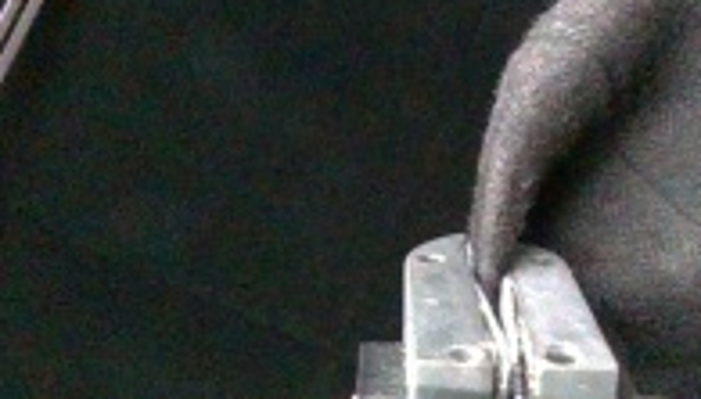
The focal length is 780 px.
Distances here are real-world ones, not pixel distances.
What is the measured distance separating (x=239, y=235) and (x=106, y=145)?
0.260 meters

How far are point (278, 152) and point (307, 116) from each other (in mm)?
79

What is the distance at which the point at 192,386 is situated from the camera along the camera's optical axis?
4.456ft

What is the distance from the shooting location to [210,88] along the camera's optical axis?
1.281 m

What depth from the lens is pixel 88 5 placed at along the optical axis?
1183 mm

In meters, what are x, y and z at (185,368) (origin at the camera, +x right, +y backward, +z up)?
(-0.281, -1.349, -0.291)

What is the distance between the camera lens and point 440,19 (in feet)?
4.687

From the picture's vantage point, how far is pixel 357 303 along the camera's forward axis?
4.800 feet

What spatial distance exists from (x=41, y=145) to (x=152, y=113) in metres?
0.168

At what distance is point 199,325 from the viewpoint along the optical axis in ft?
4.411

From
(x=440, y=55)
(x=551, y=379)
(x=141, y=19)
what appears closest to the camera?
(x=551, y=379)

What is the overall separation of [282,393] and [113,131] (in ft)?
1.819

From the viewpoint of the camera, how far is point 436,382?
8.4 cm

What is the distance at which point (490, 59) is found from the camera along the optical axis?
1.490 meters

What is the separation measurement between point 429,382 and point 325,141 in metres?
1.301

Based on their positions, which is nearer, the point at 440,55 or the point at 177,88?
the point at 177,88

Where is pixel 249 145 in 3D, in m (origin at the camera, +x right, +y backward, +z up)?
(-0.164, -1.326, 0.088)

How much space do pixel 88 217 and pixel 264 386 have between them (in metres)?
0.434

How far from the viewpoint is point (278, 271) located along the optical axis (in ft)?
4.547

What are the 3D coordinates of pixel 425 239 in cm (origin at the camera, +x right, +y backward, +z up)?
(14.7, -149.8, -7.7)

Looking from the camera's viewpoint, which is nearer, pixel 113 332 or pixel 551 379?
pixel 551 379

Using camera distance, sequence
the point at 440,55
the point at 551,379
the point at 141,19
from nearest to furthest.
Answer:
the point at 551,379 < the point at 141,19 < the point at 440,55

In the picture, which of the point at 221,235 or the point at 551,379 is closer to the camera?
the point at 551,379
